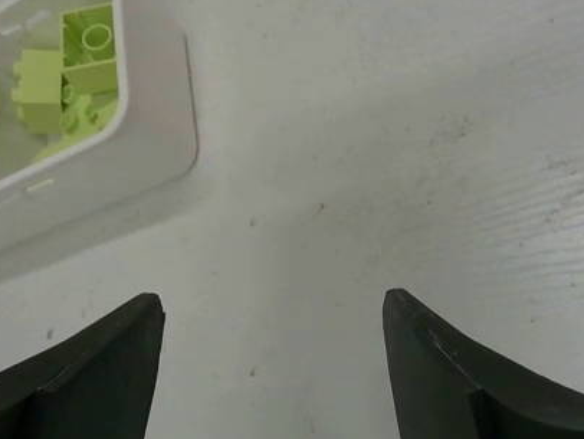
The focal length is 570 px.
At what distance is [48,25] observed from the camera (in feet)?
0.928

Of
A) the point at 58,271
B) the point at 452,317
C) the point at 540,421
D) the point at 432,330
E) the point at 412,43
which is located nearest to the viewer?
the point at 540,421

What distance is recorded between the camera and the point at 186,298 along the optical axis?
0.255 meters

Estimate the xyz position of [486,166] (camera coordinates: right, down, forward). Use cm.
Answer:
(7.1, -1.9, 20.7)

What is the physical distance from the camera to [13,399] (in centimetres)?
8.0

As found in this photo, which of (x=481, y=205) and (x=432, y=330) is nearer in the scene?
(x=432, y=330)

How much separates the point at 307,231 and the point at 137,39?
10.6cm

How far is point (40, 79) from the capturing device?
0.936 ft

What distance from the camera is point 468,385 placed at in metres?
0.085

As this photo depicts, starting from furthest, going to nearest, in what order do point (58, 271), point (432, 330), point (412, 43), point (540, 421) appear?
point (58, 271) > point (412, 43) > point (432, 330) > point (540, 421)

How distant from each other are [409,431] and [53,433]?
0.072 m

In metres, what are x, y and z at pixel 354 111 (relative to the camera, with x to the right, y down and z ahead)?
(0.026, -0.045, 0.238)

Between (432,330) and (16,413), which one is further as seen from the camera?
(432,330)

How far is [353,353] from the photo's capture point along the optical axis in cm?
21.3

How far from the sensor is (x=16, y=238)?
0.303m

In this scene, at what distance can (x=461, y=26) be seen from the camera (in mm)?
225

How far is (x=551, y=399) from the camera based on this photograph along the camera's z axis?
0.255ft

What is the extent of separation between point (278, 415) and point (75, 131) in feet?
0.560

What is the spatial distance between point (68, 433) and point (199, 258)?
0.170 m

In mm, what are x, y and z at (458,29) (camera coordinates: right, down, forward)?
(66, -75, 225)

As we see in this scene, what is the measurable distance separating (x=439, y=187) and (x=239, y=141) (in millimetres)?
96

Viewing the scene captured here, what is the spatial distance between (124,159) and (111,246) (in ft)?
0.208
